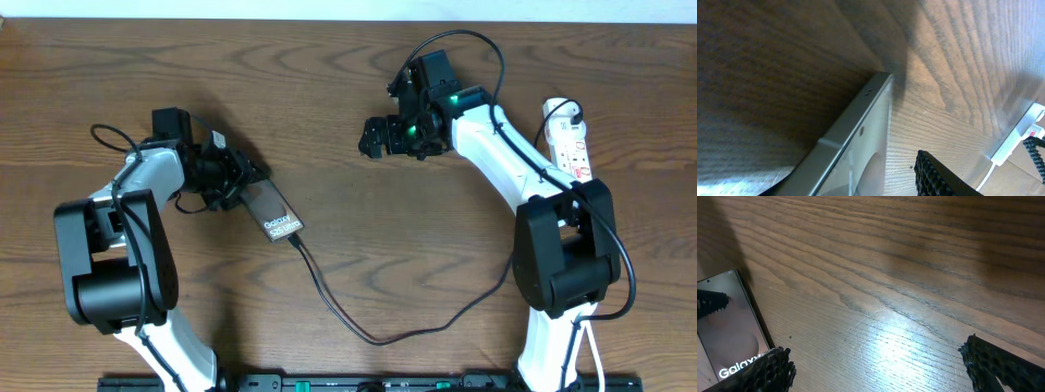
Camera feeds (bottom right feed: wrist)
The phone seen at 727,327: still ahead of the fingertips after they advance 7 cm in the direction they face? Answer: yes
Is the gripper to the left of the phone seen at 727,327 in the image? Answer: no
